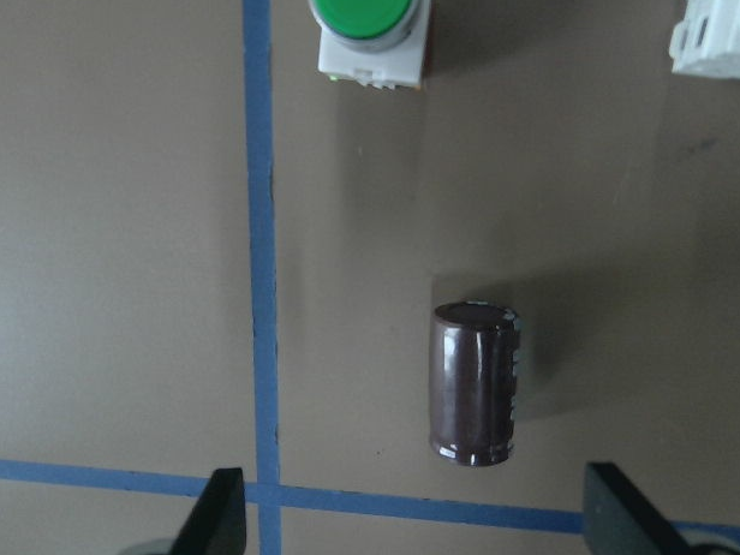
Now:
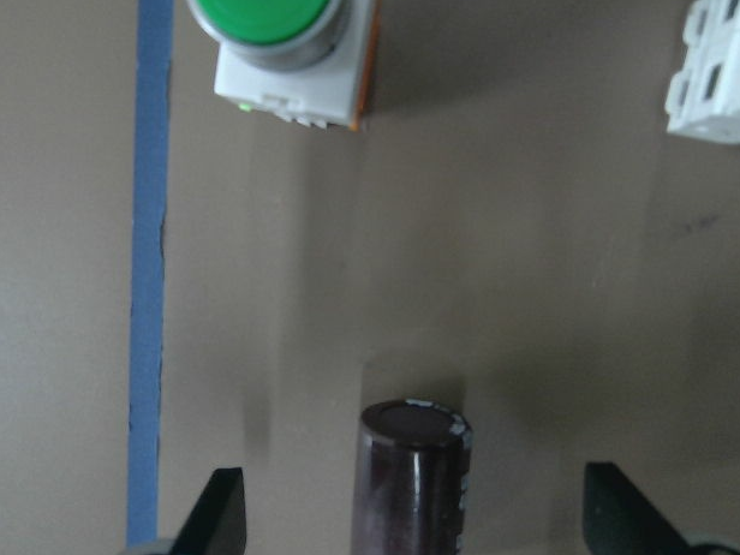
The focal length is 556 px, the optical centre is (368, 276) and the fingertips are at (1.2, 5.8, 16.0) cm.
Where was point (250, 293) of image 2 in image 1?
[341, 225]
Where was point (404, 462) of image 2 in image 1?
[469, 340]
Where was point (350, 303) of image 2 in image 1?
[419, 228]
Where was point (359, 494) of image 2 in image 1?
[435, 367]
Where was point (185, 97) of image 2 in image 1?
[284, 73]
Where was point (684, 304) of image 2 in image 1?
[689, 212]
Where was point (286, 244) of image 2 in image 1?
[367, 184]
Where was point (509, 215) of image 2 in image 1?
[544, 150]
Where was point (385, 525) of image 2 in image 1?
[456, 388]
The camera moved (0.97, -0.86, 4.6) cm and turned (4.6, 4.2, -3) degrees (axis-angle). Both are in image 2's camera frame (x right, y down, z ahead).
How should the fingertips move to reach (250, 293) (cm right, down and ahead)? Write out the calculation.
Same point in image 1: (341, 225)
Lens distortion: small
Corrected for the turn = (341, 225) rotated by (-4.6, -4.2, 3) degrees = (302, 267)
Disparity in x = 302 - 250 = 52 px
Pixels from centre = 302 - 368 = -66 px
Depth = (focal length * move right - pixels from centre * move ahead) / disparity = (556 * 0.97 - (-66) * 4.6) / 52 = (539.32 - (-303.6)) / 52 = 842.92 / 52 = 16.2 cm
Right of the camera = (x - centre x) * depth / focal length = (250 - 368) * 16.2 / 556 = -3.4 cm
Down from the camera = (y - centre y) * depth / focal length = (293 - 276) * 16.2 / 556 = 0.5 cm
Offset = (right, down, depth) - fingertips = (-3.4, 0.5, 16.2) - (1.2, 5.8, 16.0) = (-4.6, -5.3, 0.2) cm
Between the fingers? no
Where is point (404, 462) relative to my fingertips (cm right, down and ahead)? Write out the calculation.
Same point in image 1: (469, 340)
Lens distortion: small
Corrected for the turn = (469, 340) rotated by (-4.6, -4.2, 3) degrees = (424, 389)
Disparity in y = 389 - 462 = -73 px
Pixels from centre = 389 - 276 = 113 px
Depth = (focal length * move down - pixels from centre * move ahead) / disparity = (556 * (-0.86) - 113 * 4.6) / (-73) = (-478.16 - 519.8) / (-73) = -997.96 / (-73) = 13.7 cm
Right of the camera = (x - centre x) * depth / focal length = (404 - 368) * 13.7 / 556 = 0.9 cm
Down from the camera = (y - centre y) * depth / focal length = (462 - 276) * 13.7 / 556 = 4.6 cm
Offset = (right, down, depth) - fingertips = (0.9, 4.6, 13.7) - (1.2, 5.8, 16.0) = (-0.3, -1.2, -2.3) cm
Between the fingers? maybe
